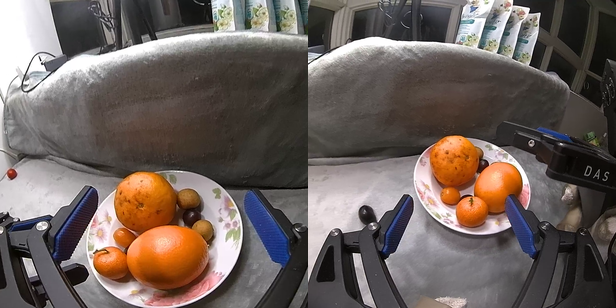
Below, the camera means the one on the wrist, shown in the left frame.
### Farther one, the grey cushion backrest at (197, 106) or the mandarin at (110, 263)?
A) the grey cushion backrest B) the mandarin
A)

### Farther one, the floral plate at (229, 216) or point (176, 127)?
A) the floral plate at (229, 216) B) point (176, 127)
B)

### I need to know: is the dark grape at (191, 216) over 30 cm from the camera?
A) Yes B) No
B)

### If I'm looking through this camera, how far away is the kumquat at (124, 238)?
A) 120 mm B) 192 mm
B)

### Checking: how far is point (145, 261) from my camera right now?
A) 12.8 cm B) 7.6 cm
A)

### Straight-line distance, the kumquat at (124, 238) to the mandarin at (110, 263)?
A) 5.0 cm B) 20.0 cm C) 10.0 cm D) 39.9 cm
A)

